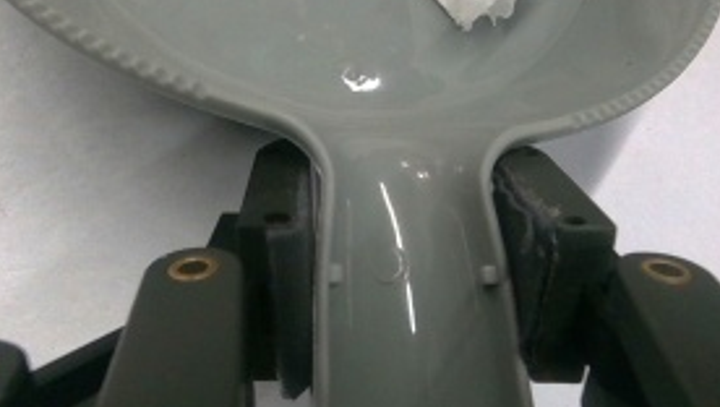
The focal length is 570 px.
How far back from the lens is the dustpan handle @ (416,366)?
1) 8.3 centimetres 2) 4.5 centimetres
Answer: 1
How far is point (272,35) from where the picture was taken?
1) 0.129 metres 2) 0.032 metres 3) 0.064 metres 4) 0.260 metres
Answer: 1
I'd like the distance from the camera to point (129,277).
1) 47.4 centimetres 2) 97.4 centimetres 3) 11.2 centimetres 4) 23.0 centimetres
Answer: 3
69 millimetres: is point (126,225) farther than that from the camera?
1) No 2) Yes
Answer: 2
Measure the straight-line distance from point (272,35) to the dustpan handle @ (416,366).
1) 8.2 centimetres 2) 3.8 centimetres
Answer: 1
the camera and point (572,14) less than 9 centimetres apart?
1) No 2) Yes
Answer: 1
